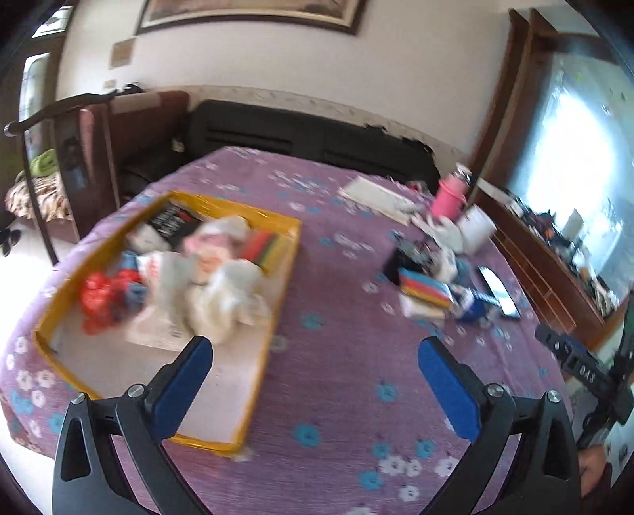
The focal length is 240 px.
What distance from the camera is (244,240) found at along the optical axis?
0.331 meters

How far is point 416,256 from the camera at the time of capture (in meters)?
0.354

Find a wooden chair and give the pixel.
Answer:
(67,131)

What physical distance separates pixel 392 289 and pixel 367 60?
69.96 inches

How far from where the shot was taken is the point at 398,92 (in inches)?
54.73

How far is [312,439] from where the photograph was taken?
0.170 meters

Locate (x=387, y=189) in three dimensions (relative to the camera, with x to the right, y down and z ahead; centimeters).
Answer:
(22.4, -24.2, 71.5)

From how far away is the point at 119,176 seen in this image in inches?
38.88

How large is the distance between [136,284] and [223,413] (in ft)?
0.500

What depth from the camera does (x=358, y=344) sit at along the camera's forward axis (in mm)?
266

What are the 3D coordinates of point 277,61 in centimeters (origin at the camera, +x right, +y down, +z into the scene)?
(-27.3, -147.6, 127.9)

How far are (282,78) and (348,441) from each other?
76.62 inches

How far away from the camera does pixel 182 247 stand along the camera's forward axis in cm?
28.5

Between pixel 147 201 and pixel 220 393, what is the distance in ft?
1.217

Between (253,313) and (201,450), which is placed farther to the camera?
(253,313)

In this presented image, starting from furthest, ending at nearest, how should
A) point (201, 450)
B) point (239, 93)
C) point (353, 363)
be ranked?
point (239, 93) → point (353, 363) → point (201, 450)

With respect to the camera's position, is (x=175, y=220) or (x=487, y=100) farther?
(x=487, y=100)

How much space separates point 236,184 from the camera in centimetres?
51.2

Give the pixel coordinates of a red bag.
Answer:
[99,289]

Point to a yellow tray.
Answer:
(282, 293)
